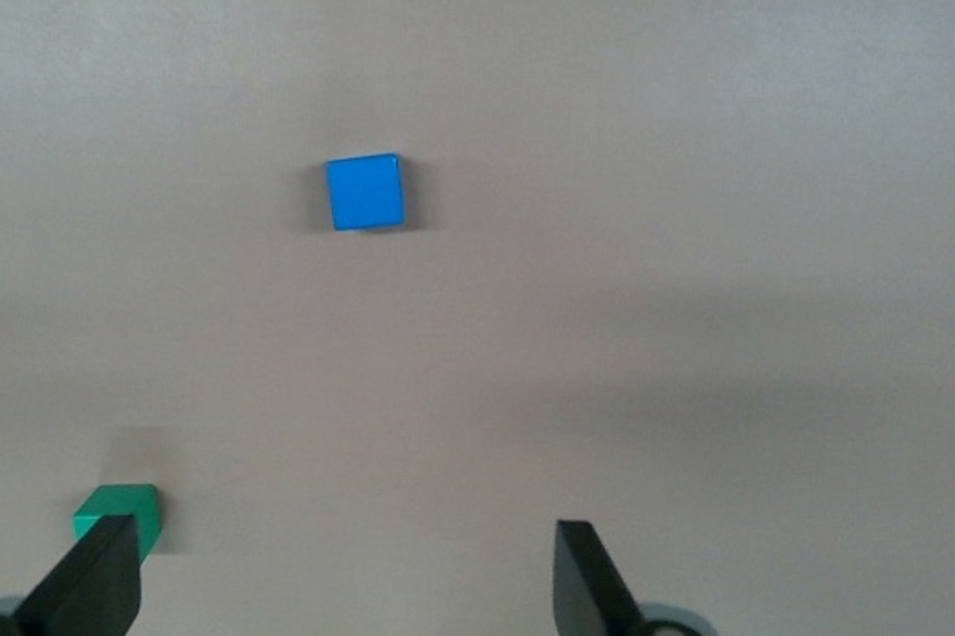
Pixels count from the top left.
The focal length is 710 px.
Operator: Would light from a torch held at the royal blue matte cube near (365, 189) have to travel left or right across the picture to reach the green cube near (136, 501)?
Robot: left
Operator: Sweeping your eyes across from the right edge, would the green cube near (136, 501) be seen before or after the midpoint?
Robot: after
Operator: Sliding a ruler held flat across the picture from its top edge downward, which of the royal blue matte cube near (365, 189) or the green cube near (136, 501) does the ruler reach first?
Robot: the royal blue matte cube
